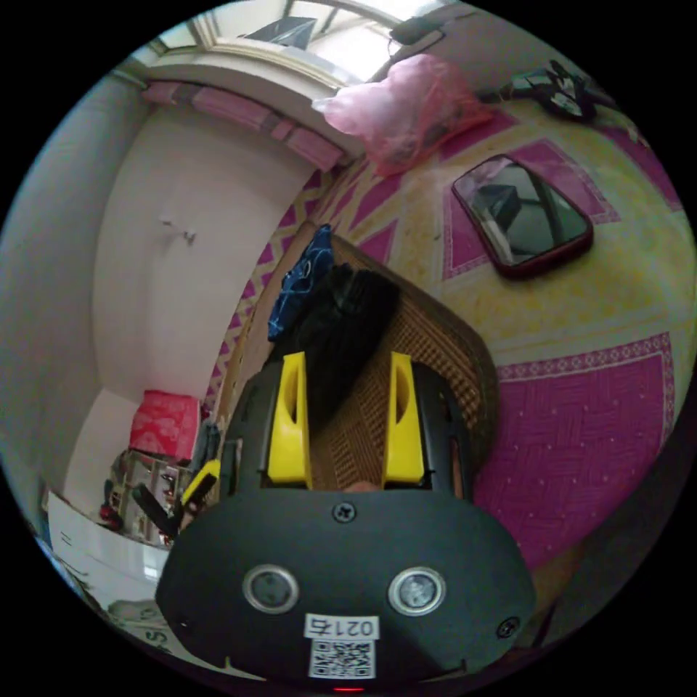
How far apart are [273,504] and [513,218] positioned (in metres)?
0.26

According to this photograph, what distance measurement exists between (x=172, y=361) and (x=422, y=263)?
3.40m

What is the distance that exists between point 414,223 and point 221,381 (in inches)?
127.18

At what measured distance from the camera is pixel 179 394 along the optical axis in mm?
2670

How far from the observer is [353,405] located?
0.25m

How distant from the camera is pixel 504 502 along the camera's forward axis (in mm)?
91

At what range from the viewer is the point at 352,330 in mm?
259

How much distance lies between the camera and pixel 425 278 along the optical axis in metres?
0.23

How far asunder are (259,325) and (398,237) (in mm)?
1146

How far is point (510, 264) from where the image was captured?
0.13 meters

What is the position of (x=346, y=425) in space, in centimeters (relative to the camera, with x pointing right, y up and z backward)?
(-0.6, -8.7, -24.7)

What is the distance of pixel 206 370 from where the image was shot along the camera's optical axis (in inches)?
100.49

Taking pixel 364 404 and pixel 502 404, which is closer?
pixel 502 404

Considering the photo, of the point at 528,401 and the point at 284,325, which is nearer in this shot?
the point at 528,401

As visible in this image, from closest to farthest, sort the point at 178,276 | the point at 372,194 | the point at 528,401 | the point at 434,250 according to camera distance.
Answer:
the point at 528,401
the point at 434,250
the point at 372,194
the point at 178,276

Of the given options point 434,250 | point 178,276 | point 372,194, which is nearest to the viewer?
point 434,250

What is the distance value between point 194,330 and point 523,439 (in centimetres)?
297.5

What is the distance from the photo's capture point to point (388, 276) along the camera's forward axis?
0.28 metres

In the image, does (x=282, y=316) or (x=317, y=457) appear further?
(x=282, y=316)

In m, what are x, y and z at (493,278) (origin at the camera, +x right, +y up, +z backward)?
(0.129, 0.069, -0.154)

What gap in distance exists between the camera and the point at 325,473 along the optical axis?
0.24 m

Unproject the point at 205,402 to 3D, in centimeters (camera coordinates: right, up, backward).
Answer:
(-242.9, -79.1, -287.6)

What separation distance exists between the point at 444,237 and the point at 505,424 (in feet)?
0.73
